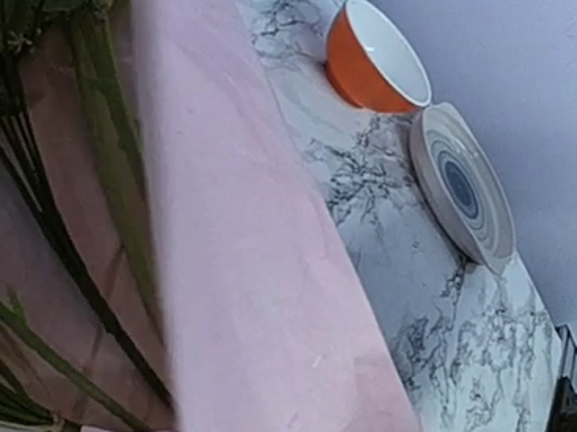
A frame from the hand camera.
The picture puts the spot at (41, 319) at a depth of 19.1 centimetres.
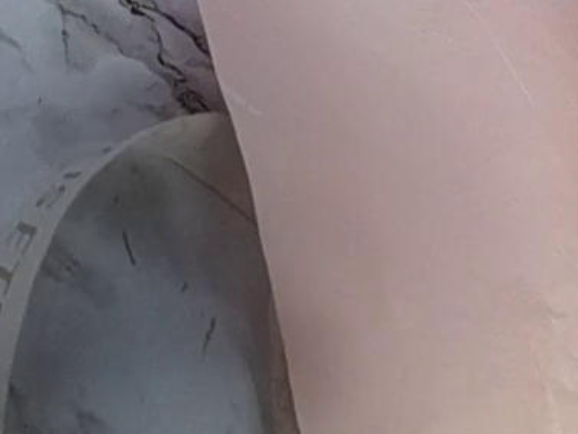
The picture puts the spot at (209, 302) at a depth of 13.1 centimetres.
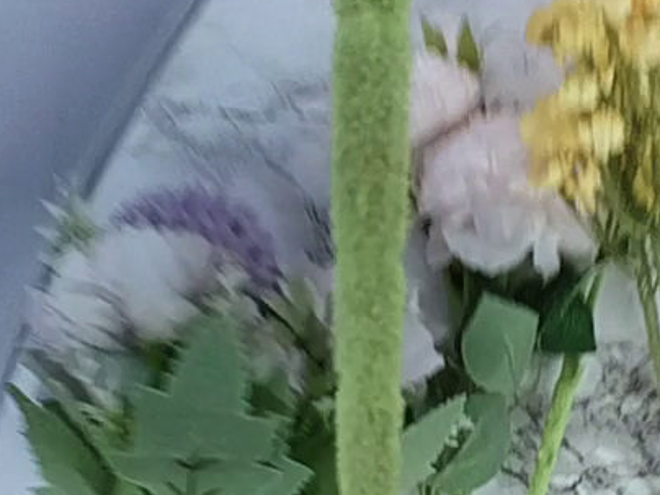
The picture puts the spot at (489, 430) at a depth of 18.7 centimetres.
